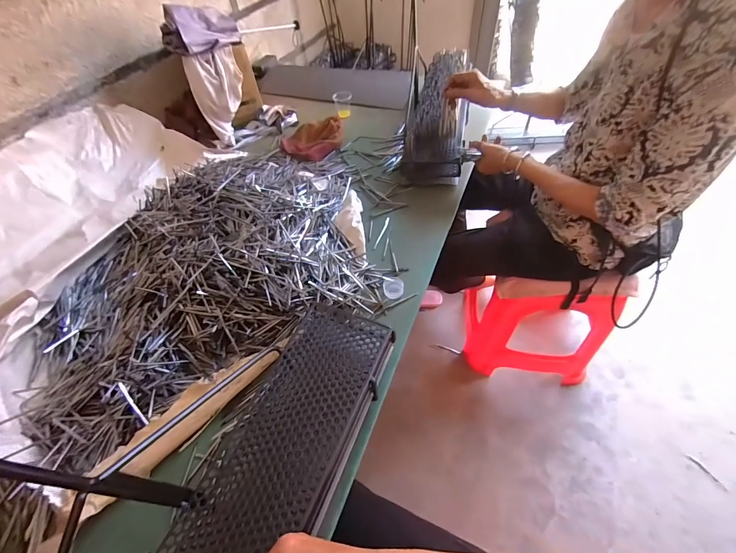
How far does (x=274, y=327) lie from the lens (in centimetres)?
60.7

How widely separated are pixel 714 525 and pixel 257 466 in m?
1.241

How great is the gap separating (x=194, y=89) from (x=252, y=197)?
0.532 meters

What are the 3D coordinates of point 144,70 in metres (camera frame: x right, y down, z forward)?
(-0.737, -0.676, 1.081)

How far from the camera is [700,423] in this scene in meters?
1.022

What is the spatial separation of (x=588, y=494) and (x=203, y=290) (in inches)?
44.84

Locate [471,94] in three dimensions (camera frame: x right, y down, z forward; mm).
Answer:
(247, -435, 785)

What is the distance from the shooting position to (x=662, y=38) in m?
0.475

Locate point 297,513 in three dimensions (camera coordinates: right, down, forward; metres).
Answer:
(-0.080, 0.268, 0.373)

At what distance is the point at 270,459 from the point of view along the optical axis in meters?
0.412

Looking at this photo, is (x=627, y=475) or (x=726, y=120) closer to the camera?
(x=726, y=120)

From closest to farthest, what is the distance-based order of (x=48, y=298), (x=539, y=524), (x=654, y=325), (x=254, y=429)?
1. (x=254, y=429)
2. (x=48, y=298)
3. (x=539, y=524)
4. (x=654, y=325)

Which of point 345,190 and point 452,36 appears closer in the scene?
point 345,190

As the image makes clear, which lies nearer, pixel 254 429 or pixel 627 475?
pixel 254 429

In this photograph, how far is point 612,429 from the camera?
104.2 centimetres

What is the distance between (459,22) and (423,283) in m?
1.743

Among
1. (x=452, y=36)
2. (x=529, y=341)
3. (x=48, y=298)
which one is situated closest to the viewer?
(x=48, y=298)

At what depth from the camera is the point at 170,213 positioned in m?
0.739

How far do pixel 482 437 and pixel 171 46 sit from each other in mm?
1498

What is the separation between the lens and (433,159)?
0.843 metres

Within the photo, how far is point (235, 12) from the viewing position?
136.6 cm

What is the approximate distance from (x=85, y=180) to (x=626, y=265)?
1.437 meters

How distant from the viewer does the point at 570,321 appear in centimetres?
125.2
